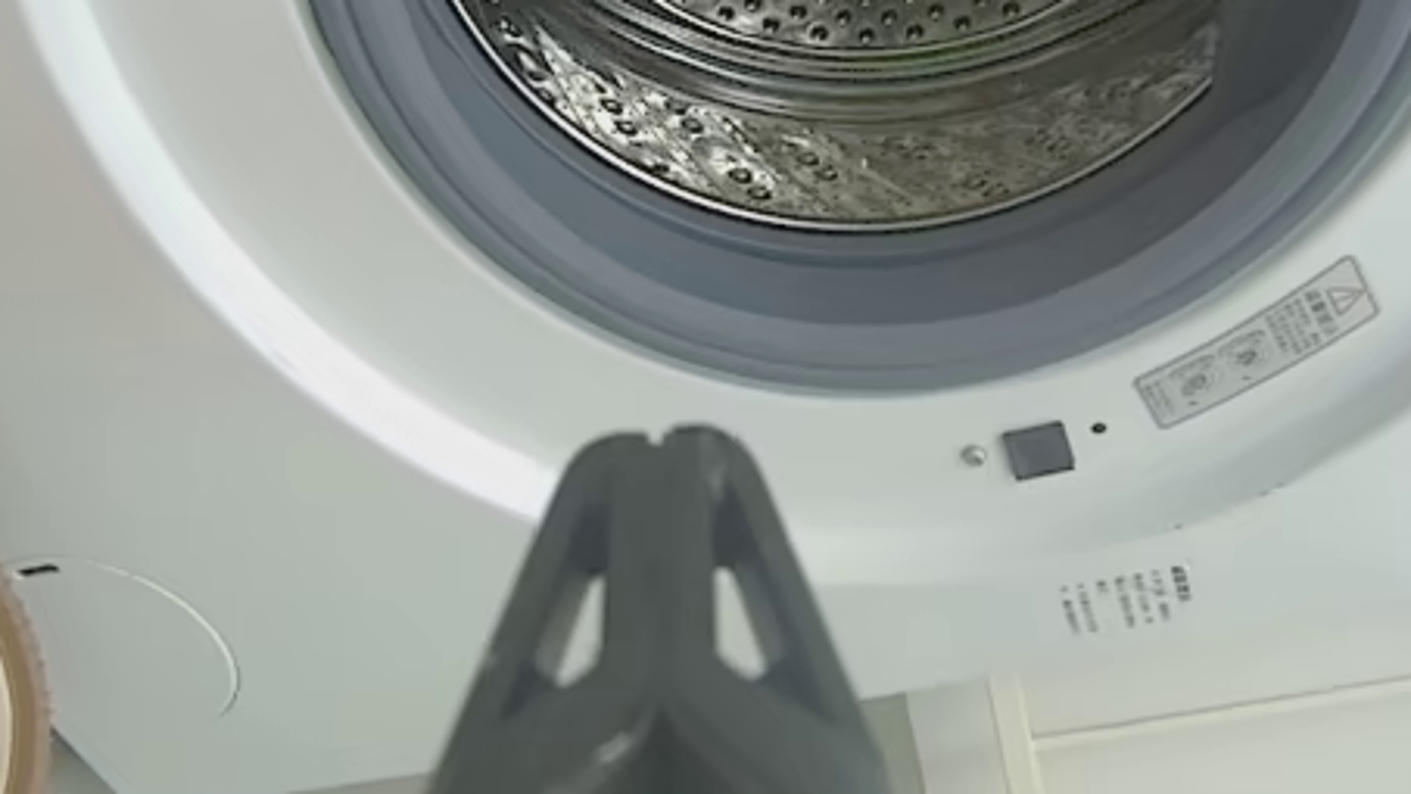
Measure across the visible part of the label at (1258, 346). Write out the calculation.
True size ≈ 8.1 cm
Edge pixels: (1150, 409), (1366, 285)
Size in the image = √((1366 - 1150)² + (409 - 285)²) = 249 px
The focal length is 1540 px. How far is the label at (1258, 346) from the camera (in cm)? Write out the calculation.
Depth = focal length × true size / size in the image = 1540 × 8.1 / 249 = 50.1 cm
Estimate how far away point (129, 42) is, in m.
0.480
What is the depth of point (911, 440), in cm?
55.4
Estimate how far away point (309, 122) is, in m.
0.494
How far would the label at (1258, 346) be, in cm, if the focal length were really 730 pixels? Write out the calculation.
Depth = focal length × true size / size in the image = 730 × 8.1 / 249 = 23.7 cm
